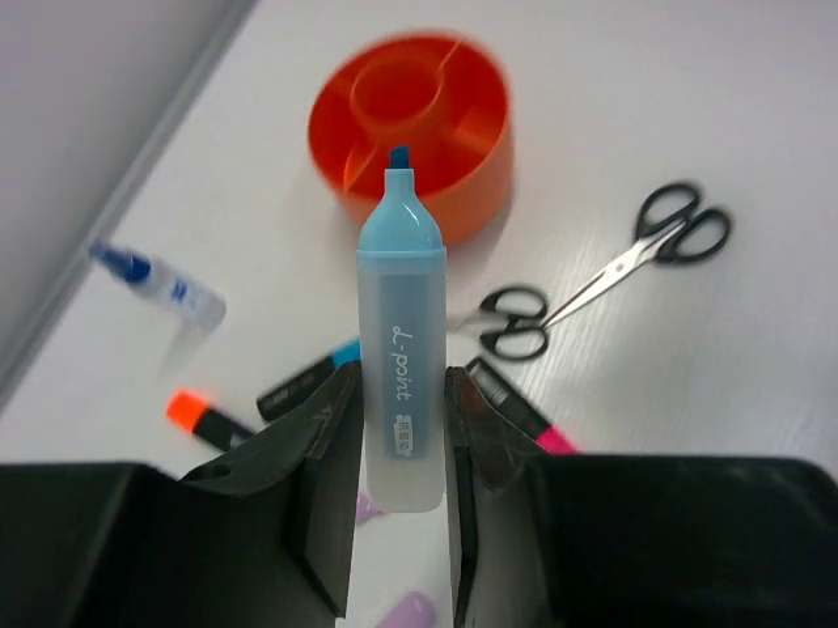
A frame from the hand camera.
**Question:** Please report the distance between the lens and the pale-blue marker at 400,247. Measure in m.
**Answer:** 0.124 m.

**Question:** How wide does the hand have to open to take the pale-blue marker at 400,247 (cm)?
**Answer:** 2.2 cm.

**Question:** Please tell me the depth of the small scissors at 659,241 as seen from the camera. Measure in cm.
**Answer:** 38.1 cm.

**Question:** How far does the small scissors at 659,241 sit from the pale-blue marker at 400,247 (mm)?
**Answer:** 317 mm.

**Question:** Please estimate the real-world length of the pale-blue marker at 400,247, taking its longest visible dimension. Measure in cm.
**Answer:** 10.1 cm.

